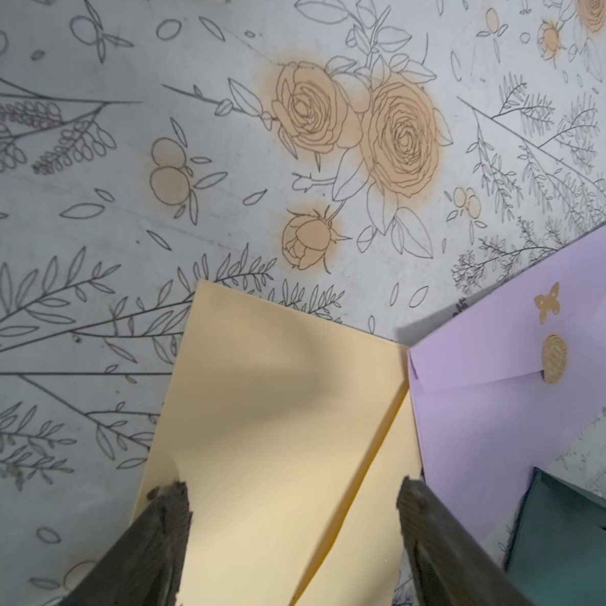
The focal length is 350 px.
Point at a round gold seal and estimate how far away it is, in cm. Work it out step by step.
Location: (555, 347)
Edge pixels: (554, 334), (554, 383)
Size in pixels = 383 − 334 = 49 px
Physical size ≈ 2.7 cm
Distance = focal length × physical size / size in pixels = 350 × 2.7 / 49 = 19.3 cm
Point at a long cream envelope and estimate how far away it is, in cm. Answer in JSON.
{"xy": [287, 441], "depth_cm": 11.4}
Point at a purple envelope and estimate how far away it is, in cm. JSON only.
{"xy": [498, 422], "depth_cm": 17.1}
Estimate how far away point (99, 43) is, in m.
0.083
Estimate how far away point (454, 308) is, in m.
0.151
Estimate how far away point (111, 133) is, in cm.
8.5
